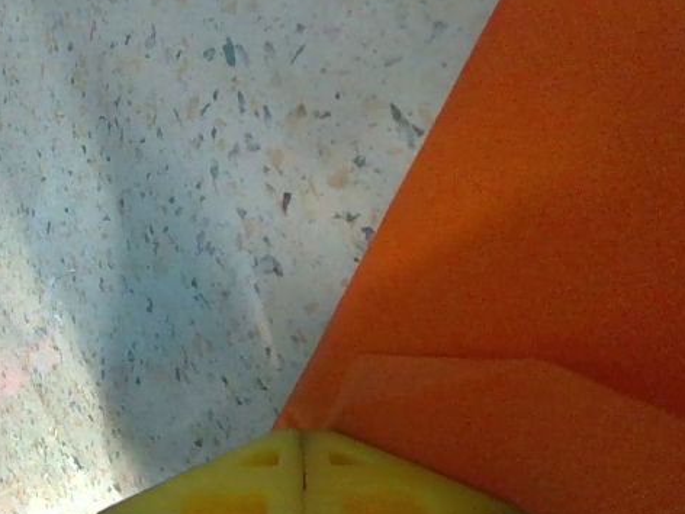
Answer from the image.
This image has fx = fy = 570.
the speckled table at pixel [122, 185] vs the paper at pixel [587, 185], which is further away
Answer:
The speckled table
